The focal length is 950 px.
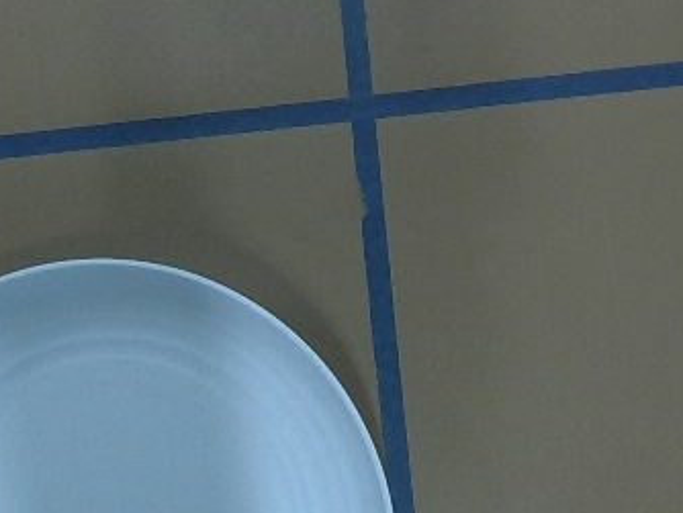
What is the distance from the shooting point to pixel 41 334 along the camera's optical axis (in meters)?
0.385

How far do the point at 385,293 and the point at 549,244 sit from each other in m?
0.070

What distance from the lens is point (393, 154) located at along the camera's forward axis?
399 mm

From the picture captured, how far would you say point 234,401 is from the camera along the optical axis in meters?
0.389

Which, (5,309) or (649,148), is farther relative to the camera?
(649,148)

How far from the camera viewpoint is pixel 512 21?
0.403 m

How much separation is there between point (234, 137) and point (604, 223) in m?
0.158

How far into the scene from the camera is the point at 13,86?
1.312ft

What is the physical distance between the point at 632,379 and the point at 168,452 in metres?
0.193

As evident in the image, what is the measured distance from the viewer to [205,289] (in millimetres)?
375

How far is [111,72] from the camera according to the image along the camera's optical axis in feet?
1.314

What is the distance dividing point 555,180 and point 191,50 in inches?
6.42

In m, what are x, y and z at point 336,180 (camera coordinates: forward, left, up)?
(0.399, 0.002, 0.032)

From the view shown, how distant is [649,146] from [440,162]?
0.281ft

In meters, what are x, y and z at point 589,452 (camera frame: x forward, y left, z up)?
(0.393, -0.101, -0.080)

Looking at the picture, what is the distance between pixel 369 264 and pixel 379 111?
0.213ft

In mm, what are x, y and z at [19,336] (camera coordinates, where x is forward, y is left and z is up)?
(383, 133, -33)

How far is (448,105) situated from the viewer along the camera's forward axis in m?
0.401

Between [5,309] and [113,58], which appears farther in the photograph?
[113,58]

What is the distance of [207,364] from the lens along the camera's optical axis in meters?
0.388
